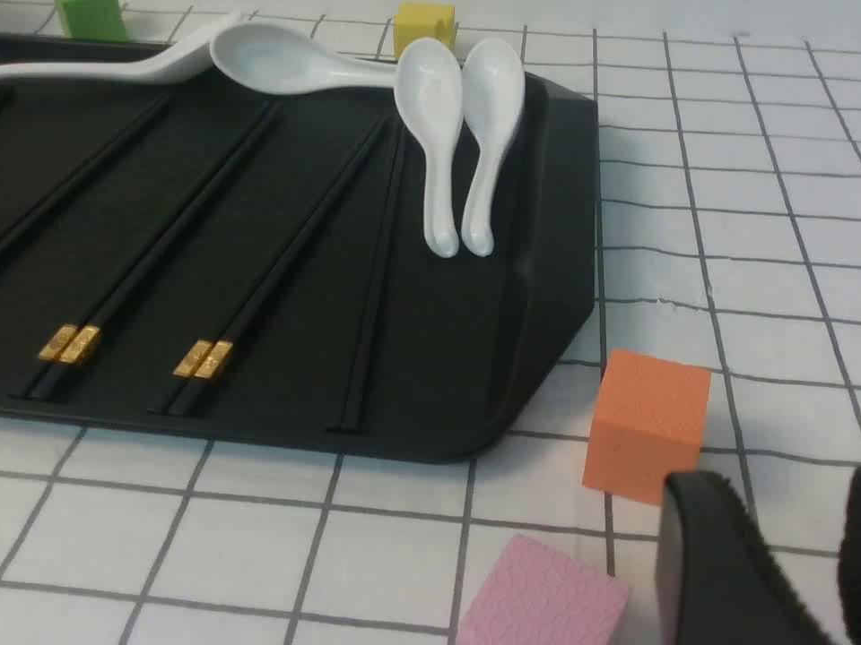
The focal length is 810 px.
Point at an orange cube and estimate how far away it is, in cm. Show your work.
Location: (648, 421)
Opposite edges: (631, 498), (664, 360)
Apparent size = √((664 − 631)² + (498 − 360)²) = 142 px
Real size ≈ 5.1 cm
Depth = focal length × real size ÷ apparent size = 810 × 5.1 ÷ 142 = 29.1 cm
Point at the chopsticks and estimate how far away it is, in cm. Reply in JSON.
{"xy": [137, 277], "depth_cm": 38.0}
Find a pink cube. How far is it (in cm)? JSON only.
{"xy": [541, 596], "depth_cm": 23.6}
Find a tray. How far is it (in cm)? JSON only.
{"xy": [460, 340], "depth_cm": 34.9}
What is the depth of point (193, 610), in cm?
26.1
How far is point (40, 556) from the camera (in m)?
0.278
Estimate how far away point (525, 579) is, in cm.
24.0
